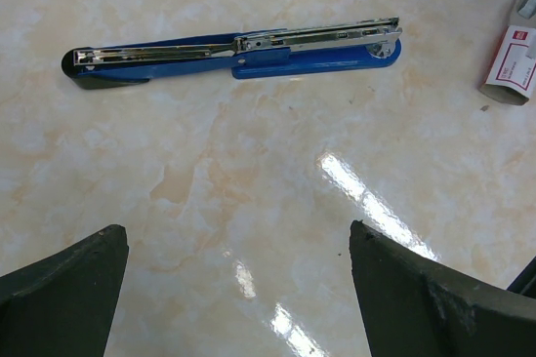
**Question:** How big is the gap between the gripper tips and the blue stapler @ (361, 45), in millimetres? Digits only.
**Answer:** 249

